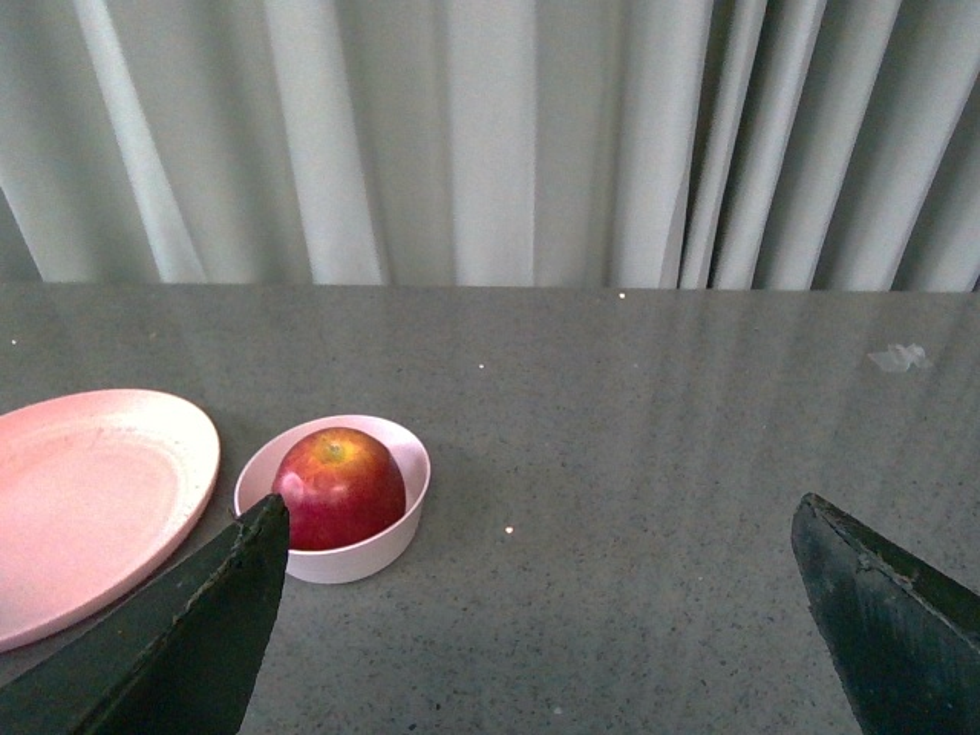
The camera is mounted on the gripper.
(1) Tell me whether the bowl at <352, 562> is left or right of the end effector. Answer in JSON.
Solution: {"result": "left"}
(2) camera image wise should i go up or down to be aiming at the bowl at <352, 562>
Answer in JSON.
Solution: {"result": "down"}
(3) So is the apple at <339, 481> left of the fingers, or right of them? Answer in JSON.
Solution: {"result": "left"}
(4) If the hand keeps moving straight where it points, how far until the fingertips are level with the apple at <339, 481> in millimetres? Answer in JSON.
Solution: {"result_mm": 197}
